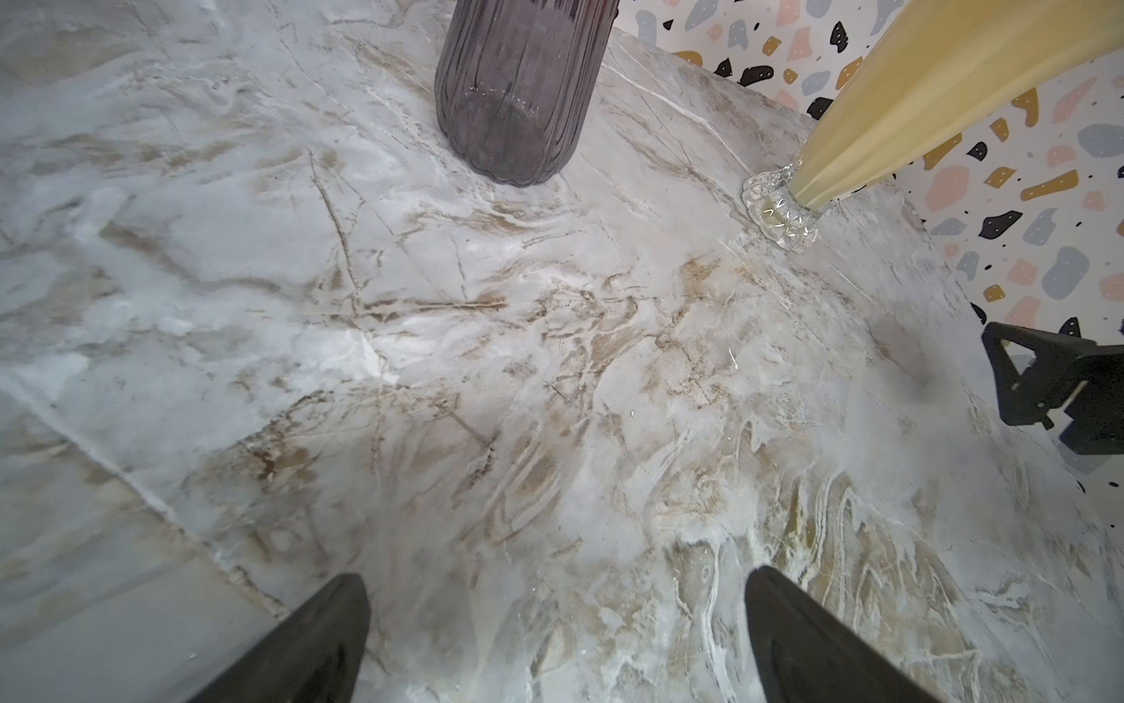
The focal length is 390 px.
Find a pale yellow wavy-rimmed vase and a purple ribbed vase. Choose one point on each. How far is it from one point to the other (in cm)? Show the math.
Pale yellow wavy-rimmed vase: pixel (912, 103), depth ≈ 27.8 cm
Purple ribbed vase: pixel (516, 92), depth ≈ 23.0 cm
Offset across the image ≈ 27.6 cm
Depth offset = 27.8 - 23.0 = 4.8 cm
Straight-line distance = √(offset across the image² + depth offset²) = √(27.6² + 4.8²) = 28.0 cm
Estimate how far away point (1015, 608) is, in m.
0.310
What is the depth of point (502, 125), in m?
0.242
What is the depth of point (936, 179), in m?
0.620
